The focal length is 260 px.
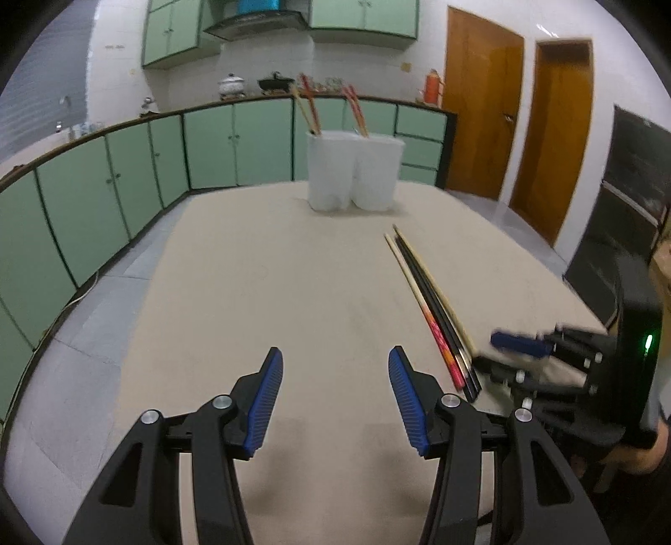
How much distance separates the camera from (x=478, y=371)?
0.182m

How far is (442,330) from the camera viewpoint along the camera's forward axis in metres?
0.214

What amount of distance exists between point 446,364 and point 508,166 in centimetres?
289.4

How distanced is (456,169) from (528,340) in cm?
258.0

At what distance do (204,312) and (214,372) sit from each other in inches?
2.69

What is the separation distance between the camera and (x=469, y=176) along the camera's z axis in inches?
87.40

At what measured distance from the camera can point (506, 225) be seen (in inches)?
70.66

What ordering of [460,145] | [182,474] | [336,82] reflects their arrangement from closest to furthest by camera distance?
[182,474] → [336,82] → [460,145]

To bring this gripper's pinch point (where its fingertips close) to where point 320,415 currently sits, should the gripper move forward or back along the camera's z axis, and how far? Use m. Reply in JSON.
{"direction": "forward", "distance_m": 0.023}

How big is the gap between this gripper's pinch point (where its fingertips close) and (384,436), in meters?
0.071

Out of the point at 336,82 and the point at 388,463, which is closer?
the point at 388,463

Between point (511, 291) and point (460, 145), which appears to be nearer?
point (511, 291)

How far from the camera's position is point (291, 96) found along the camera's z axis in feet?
4.718

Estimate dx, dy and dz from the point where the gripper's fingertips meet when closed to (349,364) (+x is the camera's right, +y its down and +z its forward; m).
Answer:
(0.011, 0.025, 0.057)

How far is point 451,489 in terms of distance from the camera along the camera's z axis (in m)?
0.038

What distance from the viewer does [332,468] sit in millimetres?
125

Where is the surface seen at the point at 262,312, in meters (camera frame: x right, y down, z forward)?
(-0.065, 0.024, 0.223)

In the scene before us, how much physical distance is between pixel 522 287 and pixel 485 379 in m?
0.180

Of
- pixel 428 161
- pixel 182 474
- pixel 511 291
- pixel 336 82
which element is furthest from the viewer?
pixel 428 161

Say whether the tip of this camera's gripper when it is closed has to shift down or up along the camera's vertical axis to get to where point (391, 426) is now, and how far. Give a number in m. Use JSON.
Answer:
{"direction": "down", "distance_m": 0.058}

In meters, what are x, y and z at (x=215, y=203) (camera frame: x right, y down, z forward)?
(-0.215, -0.147, 0.413)

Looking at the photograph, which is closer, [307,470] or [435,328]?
[307,470]

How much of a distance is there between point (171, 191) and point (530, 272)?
2154 mm

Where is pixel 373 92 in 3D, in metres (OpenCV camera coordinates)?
(0.342, -1.703, 1.781)

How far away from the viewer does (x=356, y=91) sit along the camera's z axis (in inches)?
70.37

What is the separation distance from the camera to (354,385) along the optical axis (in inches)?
6.82

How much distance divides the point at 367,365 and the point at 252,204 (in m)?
0.343
